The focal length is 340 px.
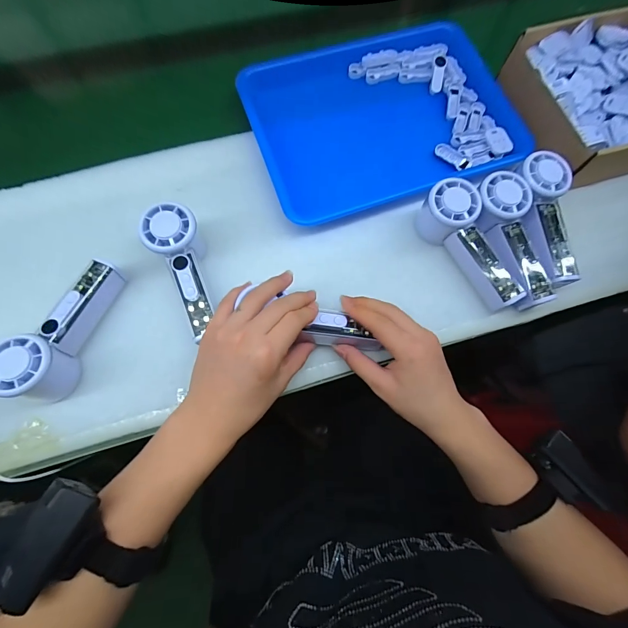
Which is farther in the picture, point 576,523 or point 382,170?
point 382,170

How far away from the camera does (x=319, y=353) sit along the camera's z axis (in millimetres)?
375

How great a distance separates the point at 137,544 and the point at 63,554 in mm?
48

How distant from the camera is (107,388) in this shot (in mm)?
360

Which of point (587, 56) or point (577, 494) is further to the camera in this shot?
point (587, 56)

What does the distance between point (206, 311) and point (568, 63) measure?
55.3 cm

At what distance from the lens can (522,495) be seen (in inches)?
12.11

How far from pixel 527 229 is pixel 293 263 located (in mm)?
277

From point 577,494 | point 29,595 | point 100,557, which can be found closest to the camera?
point 29,595

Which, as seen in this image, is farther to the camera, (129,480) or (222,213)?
(222,213)

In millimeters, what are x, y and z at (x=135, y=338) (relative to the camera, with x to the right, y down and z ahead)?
(-201, 27, 380)

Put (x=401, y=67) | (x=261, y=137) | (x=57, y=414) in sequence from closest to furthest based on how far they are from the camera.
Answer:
(x=57, y=414)
(x=261, y=137)
(x=401, y=67)

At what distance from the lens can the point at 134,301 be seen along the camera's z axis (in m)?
0.385

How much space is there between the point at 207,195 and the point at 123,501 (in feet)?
1.148

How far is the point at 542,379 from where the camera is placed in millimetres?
546

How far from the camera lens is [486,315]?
392 millimetres

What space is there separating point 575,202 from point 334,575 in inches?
21.52

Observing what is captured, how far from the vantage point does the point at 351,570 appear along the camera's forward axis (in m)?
0.323

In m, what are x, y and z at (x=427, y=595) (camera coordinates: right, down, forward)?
(0.086, 0.214, 0.257)

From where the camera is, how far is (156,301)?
0.396m

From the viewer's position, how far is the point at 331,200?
433 millimetres

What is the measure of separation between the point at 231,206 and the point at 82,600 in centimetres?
40.3

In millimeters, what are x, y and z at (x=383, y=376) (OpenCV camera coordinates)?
(68, 61, 332)
